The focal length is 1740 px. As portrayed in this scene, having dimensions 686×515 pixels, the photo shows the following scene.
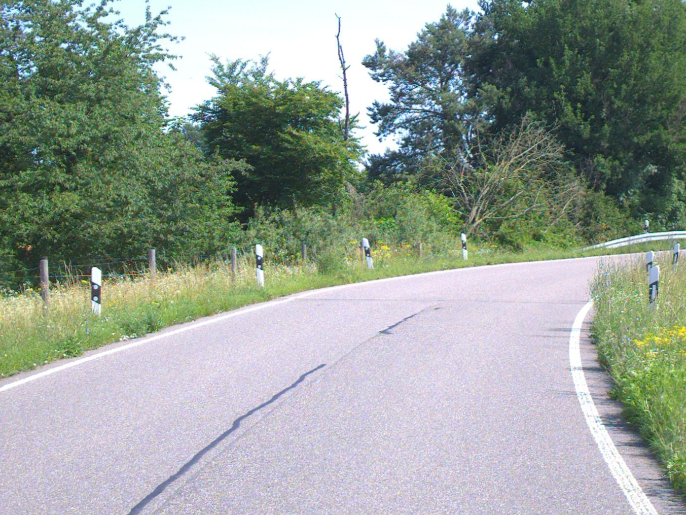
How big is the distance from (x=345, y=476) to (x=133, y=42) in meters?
42.4

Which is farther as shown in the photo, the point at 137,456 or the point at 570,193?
the point at 570,193

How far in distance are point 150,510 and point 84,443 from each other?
310 cm

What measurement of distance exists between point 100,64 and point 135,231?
5.22 meters

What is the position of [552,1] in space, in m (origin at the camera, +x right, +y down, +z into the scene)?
(9.56, -11.56, 78.97)

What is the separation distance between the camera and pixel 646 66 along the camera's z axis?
75907 mm

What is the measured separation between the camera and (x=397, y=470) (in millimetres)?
10911

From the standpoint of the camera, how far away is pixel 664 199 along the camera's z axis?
3074 inches

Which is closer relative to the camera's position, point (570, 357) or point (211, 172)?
point (570, 357)

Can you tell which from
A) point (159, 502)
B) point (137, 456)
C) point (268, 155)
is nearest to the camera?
point (159, 502)

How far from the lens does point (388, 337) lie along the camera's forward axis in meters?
22.6

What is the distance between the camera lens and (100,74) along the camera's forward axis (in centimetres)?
5203

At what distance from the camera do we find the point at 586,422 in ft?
44.7

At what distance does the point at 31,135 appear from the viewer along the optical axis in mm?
50659

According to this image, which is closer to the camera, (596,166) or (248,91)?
(248,91)

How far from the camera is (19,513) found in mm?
9374

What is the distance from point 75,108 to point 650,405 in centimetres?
3743

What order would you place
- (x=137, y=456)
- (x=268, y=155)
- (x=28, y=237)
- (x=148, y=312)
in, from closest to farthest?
(x=137, y=456)
(x=148, y=312)
(x=28, y=237)
(x=268, y=155)

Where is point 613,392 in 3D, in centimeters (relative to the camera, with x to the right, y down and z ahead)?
(252, 125, 1612)

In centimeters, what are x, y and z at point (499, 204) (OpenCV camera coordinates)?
(607, -203, 6744)

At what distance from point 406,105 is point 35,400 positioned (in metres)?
64.8

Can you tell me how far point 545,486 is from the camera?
33.8 ft

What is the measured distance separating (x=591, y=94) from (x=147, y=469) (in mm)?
66718
